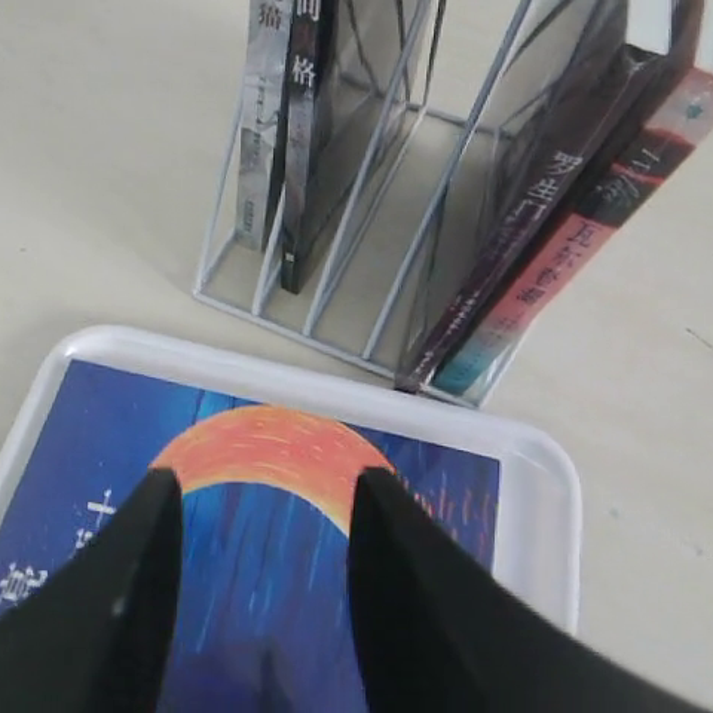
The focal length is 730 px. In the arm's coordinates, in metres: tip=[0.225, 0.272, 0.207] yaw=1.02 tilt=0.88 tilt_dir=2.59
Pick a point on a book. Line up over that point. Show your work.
Book: pixel (704, 92)
Where the gripper would land: (258, 659)
Error right in the picture ≈ 0.113 m
Error up in the picture ≈ 0.120 m
Picture right, in the arm's axes = (cos(yaw), sin(yaw)) = (cos(1.02), sin(1.02)) = (0.523, 0.852)
Picture up, in the arm's axes = (-sin(yaw), cos(yaw)) = (-0.852, 0.523)
Move = error right * picture right + error up * picture up = 0.113 * (0.523, 0.852) + 0.120 * (-0.852, 0.523) = (-0.043, 0.159) m
New position = tip + move = (0.225, 0.272) + (-0.043, 0.159) = (0.182, 0.431) m
Distance to move = sqrt((-0.043)^2 + 0.159^2) = 0.165 m
Lined up before moving (within 0.02 m)? 0.165 >= 0.02, so no
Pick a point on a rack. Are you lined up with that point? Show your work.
Rack: pixel (355, 305)
Where the gripper would land: (258, 659)
Error right in the picture ≈ 0.049 m
Error up in the picture ≈ 0.179 m
Picture right, in the arm's axes = (cos(yaw), sin(yaw)) = (cos(1.02), sin(1.02)) = (0.523, 0.852)
Picture up, in the arm's axes = (-sin(yaw), cos(yaw)) = (-0.852, 0.523)
Move = error right * picture right + error up * picture up = 0.049 * (0.523, 0.852) + 0.179 * (-0.852, 0.523) = (-0.127, 0.135) m
New position = tip + move = (0.225, 0.272) + (-0.127, 0.135) = (0.098, 0.407) m
Distance to move = sqrt((-0.127)^2 + 0.135^2) = 0.185 m
Lined up (within 0.02 m)? 0.185 >= 0.02, so no
